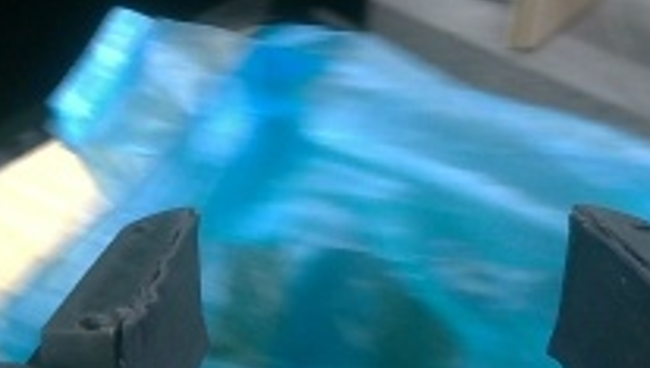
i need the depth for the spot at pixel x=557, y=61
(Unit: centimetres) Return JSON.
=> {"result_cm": 176.1}
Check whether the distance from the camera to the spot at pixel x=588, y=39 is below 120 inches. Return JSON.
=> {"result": true}
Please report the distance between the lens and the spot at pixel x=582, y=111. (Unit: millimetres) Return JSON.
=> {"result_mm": 1613}
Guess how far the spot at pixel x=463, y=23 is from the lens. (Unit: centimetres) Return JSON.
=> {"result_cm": 190.6}
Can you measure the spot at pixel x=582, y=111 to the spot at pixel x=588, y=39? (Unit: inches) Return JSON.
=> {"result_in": 12.7}
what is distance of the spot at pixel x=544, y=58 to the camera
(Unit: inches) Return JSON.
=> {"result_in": 70.0}
